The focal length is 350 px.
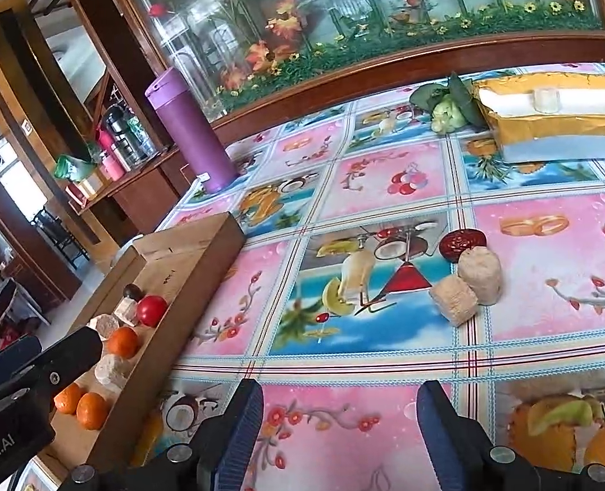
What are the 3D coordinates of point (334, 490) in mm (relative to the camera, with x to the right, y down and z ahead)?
(13, 117, 135)

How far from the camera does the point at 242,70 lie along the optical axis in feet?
4.312

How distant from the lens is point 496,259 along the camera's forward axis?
0.550ft

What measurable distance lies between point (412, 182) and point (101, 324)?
0.360 m

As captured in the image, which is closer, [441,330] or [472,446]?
[472,446]

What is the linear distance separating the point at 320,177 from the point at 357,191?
0.079 meters

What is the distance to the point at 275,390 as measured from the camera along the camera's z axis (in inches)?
7.93

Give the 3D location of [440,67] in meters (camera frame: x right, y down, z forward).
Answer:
(0.466, -0.659, 1.053)

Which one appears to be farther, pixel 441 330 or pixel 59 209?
pixel 59 209

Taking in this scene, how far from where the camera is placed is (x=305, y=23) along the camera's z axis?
3.753 ft

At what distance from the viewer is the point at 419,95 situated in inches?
16.85

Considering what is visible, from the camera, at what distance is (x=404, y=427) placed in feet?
0.483

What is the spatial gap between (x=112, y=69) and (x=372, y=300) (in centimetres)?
174.6

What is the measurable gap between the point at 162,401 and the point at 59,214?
7.911 feet

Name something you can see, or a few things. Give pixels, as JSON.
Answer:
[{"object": "red date", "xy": [460, 244]}]

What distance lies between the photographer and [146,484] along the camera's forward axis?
2.38 inches

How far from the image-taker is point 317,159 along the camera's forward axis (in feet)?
1.545

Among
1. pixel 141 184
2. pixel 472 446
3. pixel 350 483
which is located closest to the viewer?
pixel 472 446
